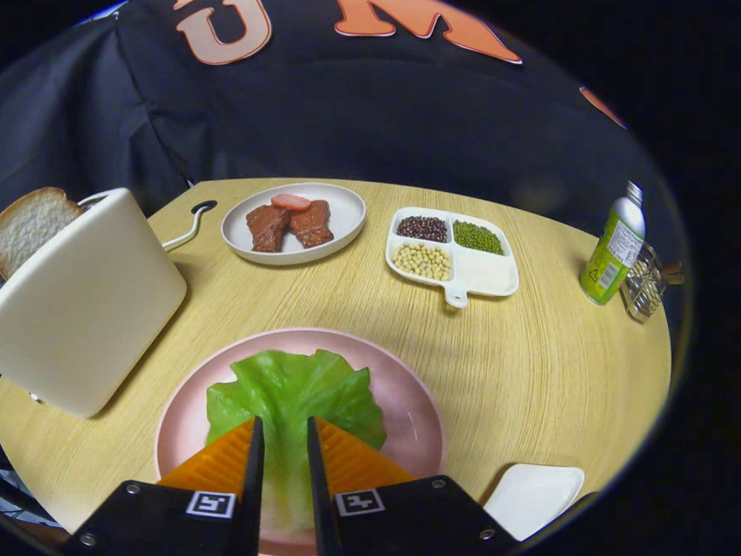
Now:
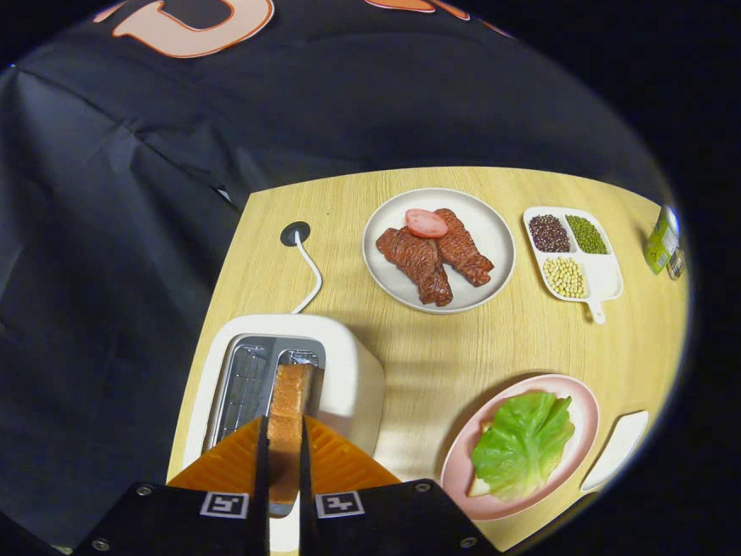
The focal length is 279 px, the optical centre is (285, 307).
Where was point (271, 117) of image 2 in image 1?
[246, 125]
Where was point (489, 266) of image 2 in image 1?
[328, 236]
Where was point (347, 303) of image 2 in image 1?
[200, 250]
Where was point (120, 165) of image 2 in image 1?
[125, 132]
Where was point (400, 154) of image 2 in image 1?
[335, 175]
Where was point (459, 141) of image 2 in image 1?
[389, 167]
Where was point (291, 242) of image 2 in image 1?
[195, 211]
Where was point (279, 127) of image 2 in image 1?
[249, 136]
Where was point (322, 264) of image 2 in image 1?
[205, 226]
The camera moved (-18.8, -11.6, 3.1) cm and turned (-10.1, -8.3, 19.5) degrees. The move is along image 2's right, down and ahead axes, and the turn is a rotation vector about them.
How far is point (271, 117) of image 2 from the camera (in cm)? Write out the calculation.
Same point in image 1: (246, 125)
Lens distortion: too large to triangulate
Depth: about 46.9 cm
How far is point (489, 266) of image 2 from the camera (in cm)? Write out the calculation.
Same point in image 1: (328, 236)
Lens distortion: too large to triangulate
Depth: about 26.1 cm
